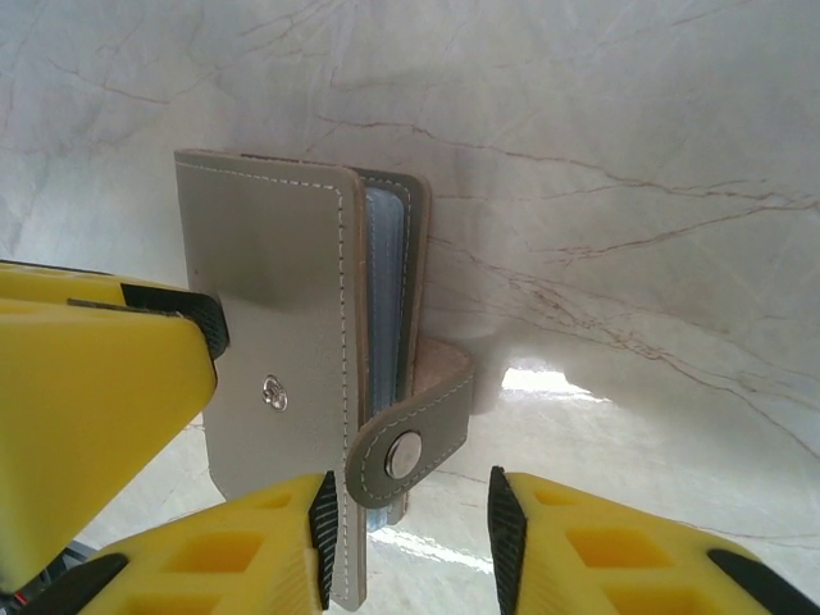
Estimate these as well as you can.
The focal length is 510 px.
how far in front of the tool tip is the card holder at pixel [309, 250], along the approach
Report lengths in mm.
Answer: Approximately 25 millimeters.
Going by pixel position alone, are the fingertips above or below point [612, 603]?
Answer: Above.
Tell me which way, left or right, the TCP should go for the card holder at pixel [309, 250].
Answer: Left.
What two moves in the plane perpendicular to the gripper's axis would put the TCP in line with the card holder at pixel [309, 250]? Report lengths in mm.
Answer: 20 millimeters to the left, then 39 millimeters up.
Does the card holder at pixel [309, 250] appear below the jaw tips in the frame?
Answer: No.
